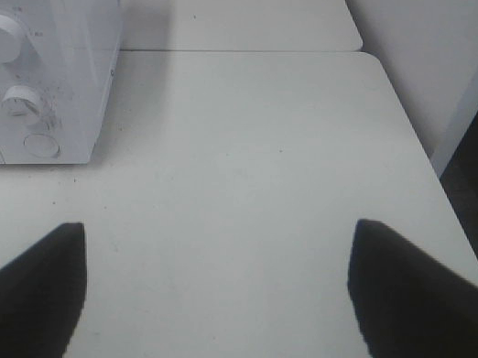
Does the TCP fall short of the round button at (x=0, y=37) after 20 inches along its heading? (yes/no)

No

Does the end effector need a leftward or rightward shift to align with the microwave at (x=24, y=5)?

left

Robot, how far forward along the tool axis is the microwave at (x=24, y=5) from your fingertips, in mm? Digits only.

293

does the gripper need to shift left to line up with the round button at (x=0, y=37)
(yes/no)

Yes

